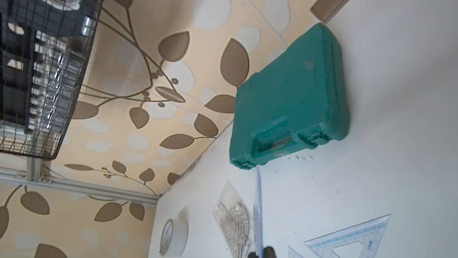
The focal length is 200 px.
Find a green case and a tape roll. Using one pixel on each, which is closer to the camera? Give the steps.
Green case: at (291, 113), depth ≈ 31.9 cm
Tape roll: at (174, 233), depth ≈ 57.5 cm
Depths: 31.9 < 57.5
Answer: green case
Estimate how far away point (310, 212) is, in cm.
30.5
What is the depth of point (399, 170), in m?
0.233
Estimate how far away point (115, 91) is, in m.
0.508
